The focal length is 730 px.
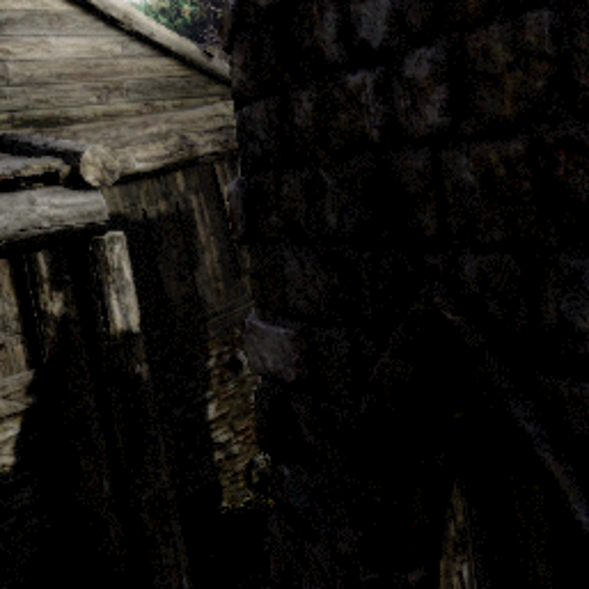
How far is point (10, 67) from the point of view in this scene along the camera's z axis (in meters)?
9.36

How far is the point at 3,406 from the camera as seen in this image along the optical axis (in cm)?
952

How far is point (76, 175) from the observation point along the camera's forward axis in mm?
7754

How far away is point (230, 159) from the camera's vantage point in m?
11.2

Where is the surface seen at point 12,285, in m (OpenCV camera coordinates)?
(-3.26, -0.24, 9.56)

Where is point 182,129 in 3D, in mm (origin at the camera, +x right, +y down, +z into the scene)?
(-1574, -2452, 10731)

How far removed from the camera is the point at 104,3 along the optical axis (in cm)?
971

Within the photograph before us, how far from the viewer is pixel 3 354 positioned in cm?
955

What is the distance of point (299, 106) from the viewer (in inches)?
150

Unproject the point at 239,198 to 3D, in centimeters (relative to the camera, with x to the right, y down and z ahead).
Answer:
(-31, -62, 453)

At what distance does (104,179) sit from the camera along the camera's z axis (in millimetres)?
7798

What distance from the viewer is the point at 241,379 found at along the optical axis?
37.8ft
